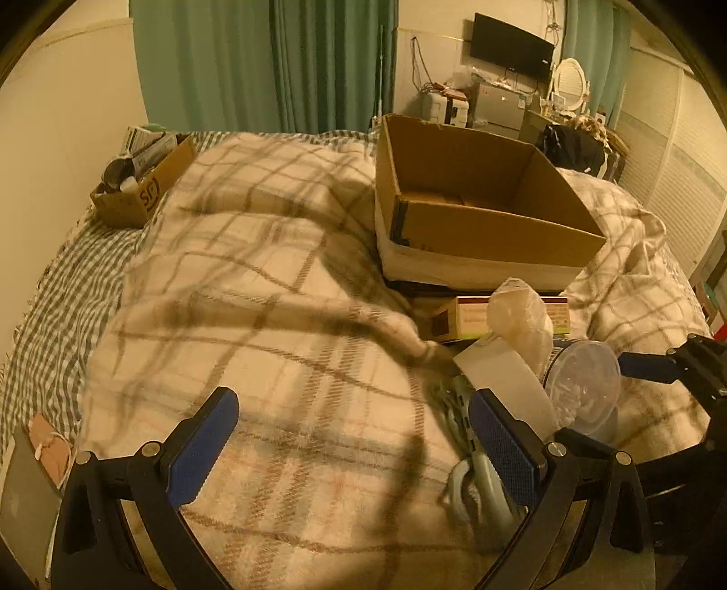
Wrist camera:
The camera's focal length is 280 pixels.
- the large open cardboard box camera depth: 6.7 in
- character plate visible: No
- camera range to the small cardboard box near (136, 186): 13.2 in
